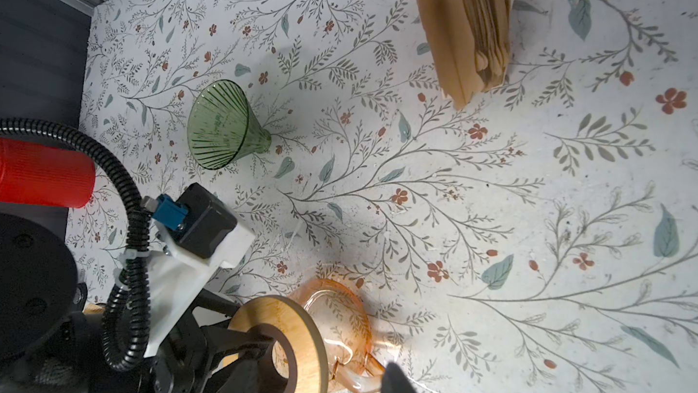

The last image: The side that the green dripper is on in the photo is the left.
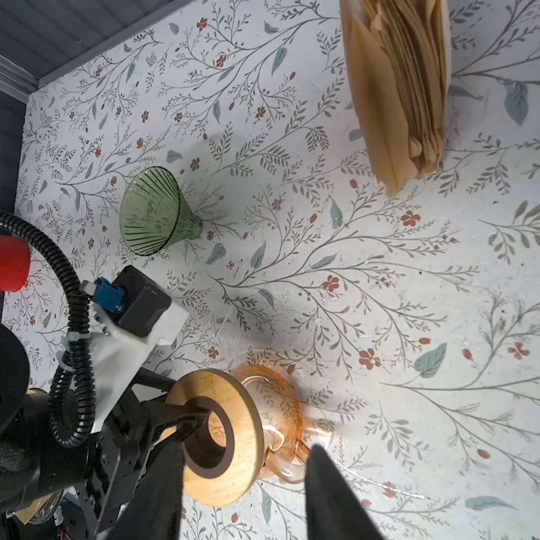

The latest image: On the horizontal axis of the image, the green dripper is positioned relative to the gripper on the left.
